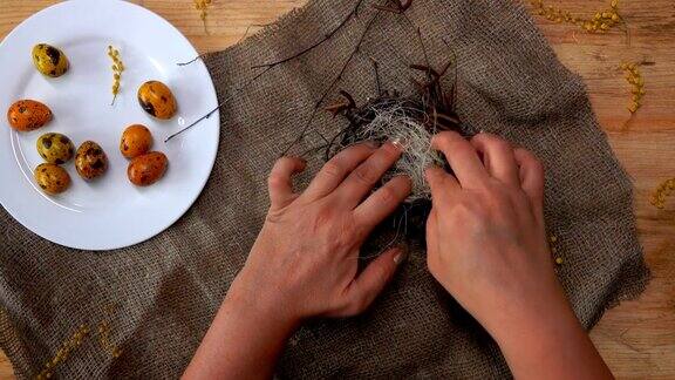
longest dimension the brown speckled egg at [28, 115]
I need it in centimetres. Answer in JSON.

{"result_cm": 3.3}

Distance from the brown speckled egg at [28, 115] to the twig at [332, 85] in centimetres? Answer in JSON.

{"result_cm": 23.0}

Length of the twig at [332, 85] in centimetres? Answer in JSON.

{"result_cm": 13.3}

With the gripper opened to 5 centimetres, will the brown speckled egg at [28, 115] fit between the fingers? Answer in JSON.

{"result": true}

